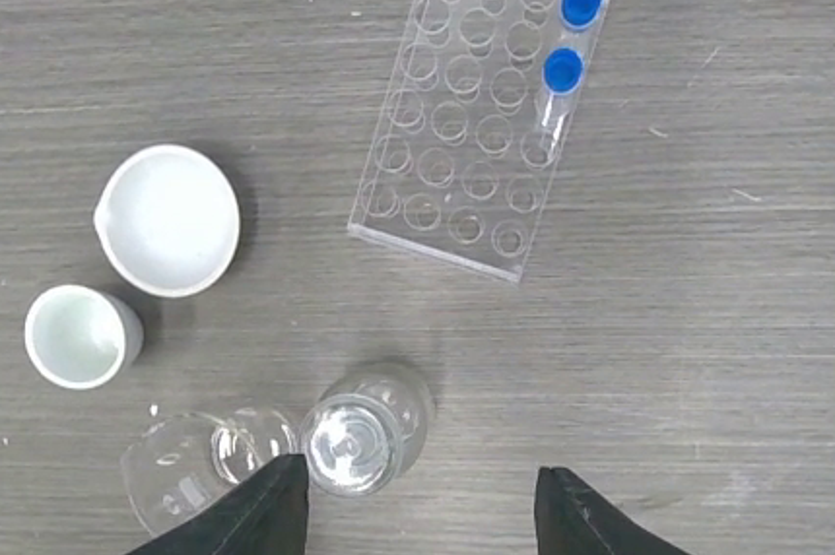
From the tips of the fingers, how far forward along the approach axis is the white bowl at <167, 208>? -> Around 0.198 m to go.
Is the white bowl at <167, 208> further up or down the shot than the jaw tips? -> The white bowl at <167, 208> is further up in the shot.
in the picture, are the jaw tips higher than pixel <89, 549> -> Yes.
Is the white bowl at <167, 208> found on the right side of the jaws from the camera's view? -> no
